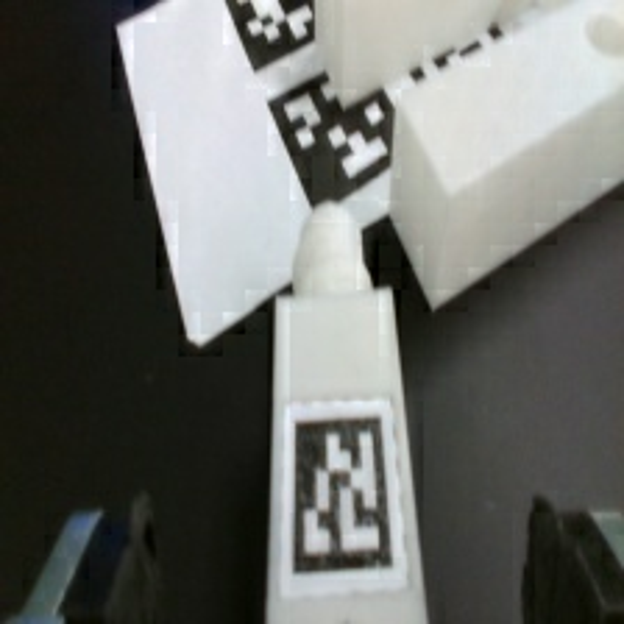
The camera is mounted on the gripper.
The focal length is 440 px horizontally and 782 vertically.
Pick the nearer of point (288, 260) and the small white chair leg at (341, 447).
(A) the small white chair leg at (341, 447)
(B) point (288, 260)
(A) the small white chair leg at (341, 447)

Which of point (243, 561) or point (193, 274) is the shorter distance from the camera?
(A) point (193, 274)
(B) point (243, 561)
(B) point (243, 561)

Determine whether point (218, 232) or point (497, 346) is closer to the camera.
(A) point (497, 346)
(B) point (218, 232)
(A) point (497, 346)

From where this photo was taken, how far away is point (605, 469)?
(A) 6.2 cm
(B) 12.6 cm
(B) 12.6 cm

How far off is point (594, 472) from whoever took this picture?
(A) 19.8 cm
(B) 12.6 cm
(B) 12.6 cm

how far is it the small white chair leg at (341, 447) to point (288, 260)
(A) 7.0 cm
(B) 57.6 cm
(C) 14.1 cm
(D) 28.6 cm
(A) 7.0 cm

